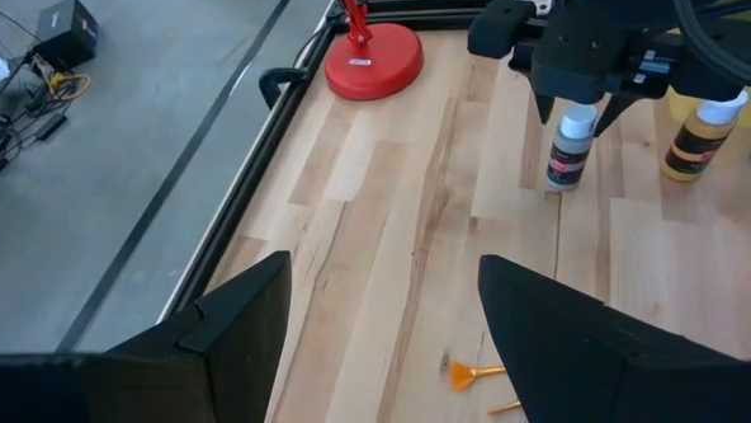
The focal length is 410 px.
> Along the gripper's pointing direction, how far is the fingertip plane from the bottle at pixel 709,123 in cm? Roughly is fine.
25
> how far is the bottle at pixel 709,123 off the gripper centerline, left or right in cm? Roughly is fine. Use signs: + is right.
+30
